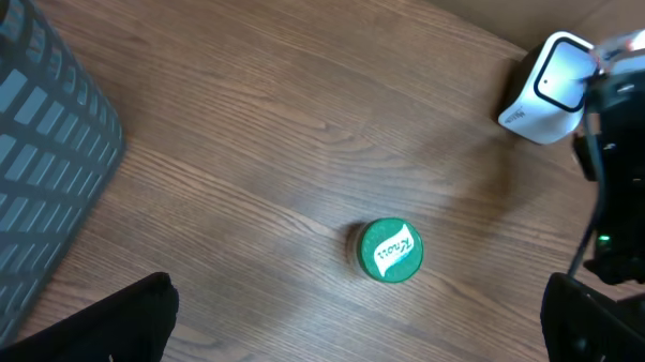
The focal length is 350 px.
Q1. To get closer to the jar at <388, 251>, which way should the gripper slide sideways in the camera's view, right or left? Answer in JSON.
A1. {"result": "right"}

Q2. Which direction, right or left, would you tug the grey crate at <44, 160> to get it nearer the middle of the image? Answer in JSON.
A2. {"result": "right"}

